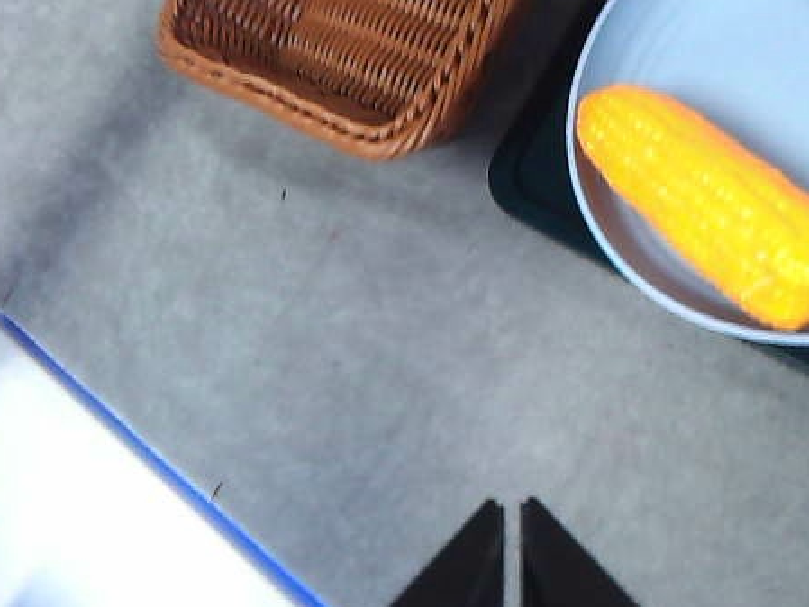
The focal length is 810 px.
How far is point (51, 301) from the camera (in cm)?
49.8
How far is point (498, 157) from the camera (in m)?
0.389
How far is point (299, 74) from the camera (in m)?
0.451
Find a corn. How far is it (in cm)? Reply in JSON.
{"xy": [752, 231], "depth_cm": 28.9}
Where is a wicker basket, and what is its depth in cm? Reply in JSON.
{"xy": [355, 24], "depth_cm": 44.5}
